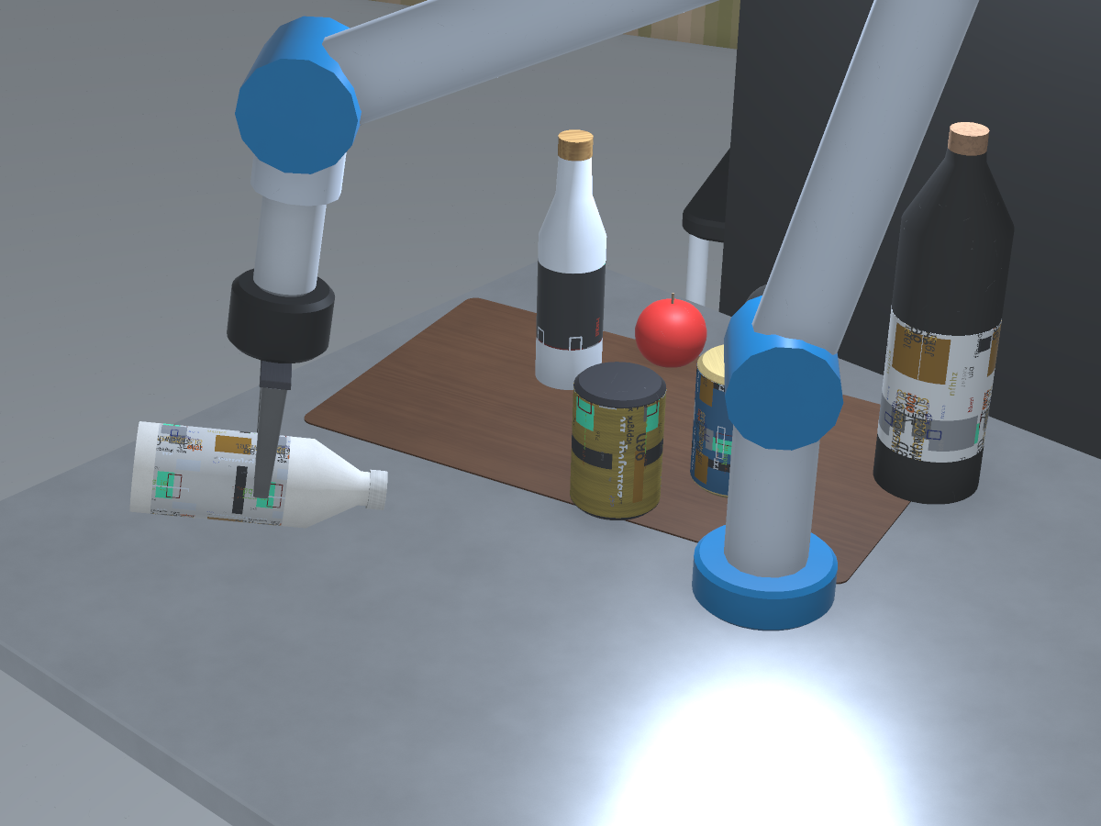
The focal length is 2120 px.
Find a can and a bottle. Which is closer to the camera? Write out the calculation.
Can: pixel (617, 440), depth ≈ 166.8 cm
Bottle: pixel (571, 270), depth ≈ 184.5 cm
Compare the depths: 166.8 < 184.5
Closer: can
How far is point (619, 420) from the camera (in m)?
1.659
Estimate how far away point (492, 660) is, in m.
1.537
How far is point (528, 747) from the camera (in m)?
1.448
